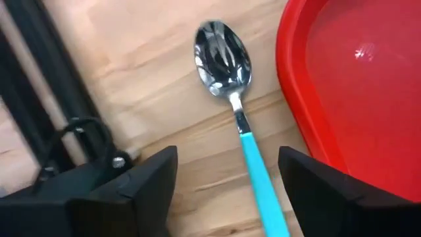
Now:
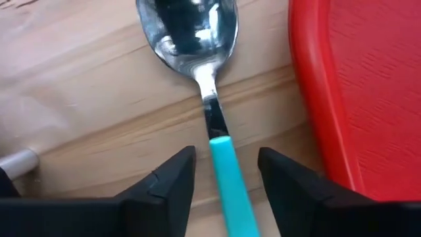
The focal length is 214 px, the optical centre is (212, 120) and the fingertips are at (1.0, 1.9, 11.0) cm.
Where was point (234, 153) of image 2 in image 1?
[256, 143]
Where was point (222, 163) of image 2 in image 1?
[249, 150]
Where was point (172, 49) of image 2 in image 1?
[215, 83]
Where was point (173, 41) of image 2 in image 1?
[215, 79]
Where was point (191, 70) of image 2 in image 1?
[227, 95]
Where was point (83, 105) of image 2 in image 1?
[165, 118]
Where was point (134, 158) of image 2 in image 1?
[195, 148]
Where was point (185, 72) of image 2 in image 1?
[223, 96]
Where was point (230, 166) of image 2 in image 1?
[254, 152]
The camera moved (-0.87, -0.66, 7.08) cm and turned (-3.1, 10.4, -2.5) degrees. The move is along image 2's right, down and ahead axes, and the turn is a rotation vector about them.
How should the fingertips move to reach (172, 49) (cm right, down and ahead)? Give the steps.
Match in image 1: (215, 83)
Lens distortion: small
With the camera's turn undone = (215, 83) rotated by (3.1, -10.4, 2.5) degrees = (178, 70)
Disparity in y = 70 - 49 = 21 px
Pixels from centre = 70 - 120 = -50 px
Depth = (focal length * move down - pixels from centre * move ahead) / disparity = (214 * (-0.66) - (-50) * 7.08) / 21 = (-141.24 - (-354)) / 21 = 212.76 / 21 = 10.1 cm
Right of the camera = (x - centre x) * depth / focal length = (172 - 212) * 10.1 / 214 = -1.9 cm
Down from the camera = (y - centre y) * depth / focal length = (49 - 120) * 10.1 / 214 = -3.4 cm
Offset = (right, down, depth) - fingertips = (-1.9, -3.4, 10.1) - (1.0, 1.9, 11.0) = (-2.9, -5.3, -0.9) cm
If I closed now, would that point be between the fingertips? no
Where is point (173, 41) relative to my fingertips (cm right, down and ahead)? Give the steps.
Match in image 1: (215, 79)
Lens distortion: small
With the camera's turn undone = (215, 79) rotated by (3.1, -10.4, 2.5) degrees = (178, 66)
Disparity in y = 66 - 41 = 25 px
Pixels from centre = 66 - 120 = -54 px
Depth = (focal length * move down - pixels from centre * move ahead) / disparity = (214 * (-0.66) - (-54) * 7.08) / 25 = (-141.24 - (-382.32)) / 25 = 241.08 / 25 = 9.6 cm
Right of the camera = (x - centre x) * depth / focal length = (173 - 212) * 9.6 / 214 = -1.7 cm
Down from the camera = (y - centre y) * depth / focal length = (41 - 120) * 9.6 / 214 = -3.5 cm
Offset = (right, down, depth) - fingertips = (-1.7, -3.5, 9.6) - (1.0, 1.9, 11.0) = (-2.7, -5.4, -1.4) cm
If I closed now, would that point be between the fingertips? no
